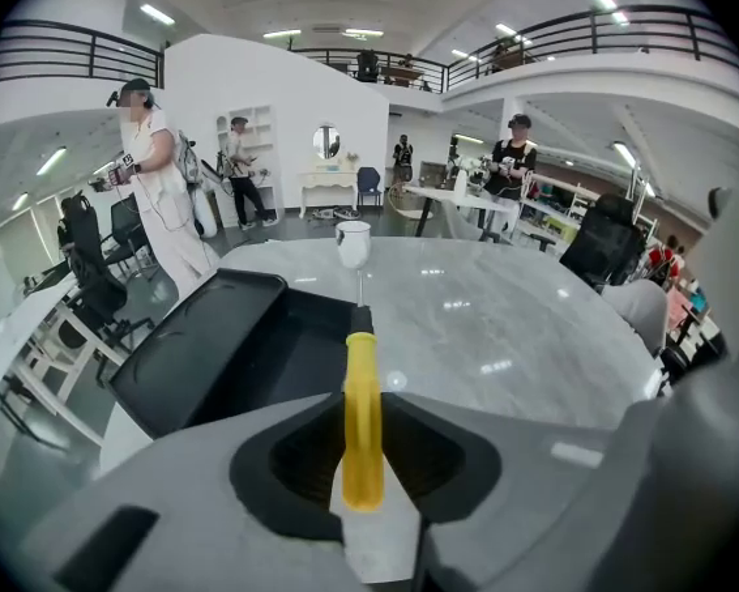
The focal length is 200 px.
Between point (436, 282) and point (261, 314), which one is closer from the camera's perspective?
point (261, 314)

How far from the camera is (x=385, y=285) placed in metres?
0.413

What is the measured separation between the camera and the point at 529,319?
0.345 m

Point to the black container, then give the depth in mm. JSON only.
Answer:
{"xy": [225, 348], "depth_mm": 194}

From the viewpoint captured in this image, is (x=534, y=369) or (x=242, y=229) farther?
(x=242, y=229)

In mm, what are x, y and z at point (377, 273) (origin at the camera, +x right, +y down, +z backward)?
(19, -51, -448)

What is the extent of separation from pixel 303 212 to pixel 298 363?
3480 mm

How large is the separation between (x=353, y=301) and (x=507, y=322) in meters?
0.301

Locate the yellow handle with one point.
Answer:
(362,405)

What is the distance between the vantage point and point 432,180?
19.072 ft

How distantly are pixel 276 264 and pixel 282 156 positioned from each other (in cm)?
338.2

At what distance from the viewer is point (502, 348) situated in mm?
289

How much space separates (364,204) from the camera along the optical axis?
358.8 centimetres

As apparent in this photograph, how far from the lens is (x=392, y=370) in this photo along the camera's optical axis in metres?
0.258

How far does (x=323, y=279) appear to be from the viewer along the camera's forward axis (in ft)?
1.393

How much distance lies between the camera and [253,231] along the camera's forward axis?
2.641m

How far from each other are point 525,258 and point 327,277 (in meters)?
0.670

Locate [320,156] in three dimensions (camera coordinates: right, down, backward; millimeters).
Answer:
(-811, -2369, -2875)

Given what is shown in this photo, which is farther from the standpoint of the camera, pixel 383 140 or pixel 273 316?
pixel 383 140

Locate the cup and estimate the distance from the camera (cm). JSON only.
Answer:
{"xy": [351, 243], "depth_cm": 40.6}
